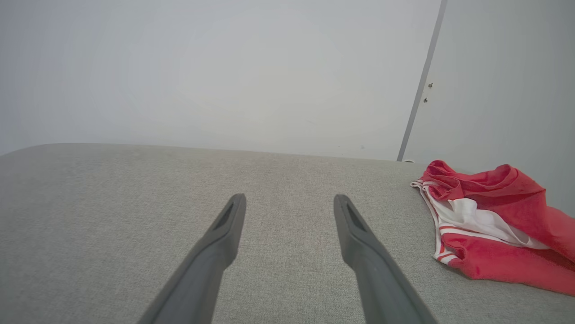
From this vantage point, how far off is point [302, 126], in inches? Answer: Approx. 23.8 in.
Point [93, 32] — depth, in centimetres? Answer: Approx. 52.5 cm.
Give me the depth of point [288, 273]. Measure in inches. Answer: Approx. 8.3 in.
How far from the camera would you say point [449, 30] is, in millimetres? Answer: Approx. 500 mm.
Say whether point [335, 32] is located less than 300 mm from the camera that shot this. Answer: No.
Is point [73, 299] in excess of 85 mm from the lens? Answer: Yes.
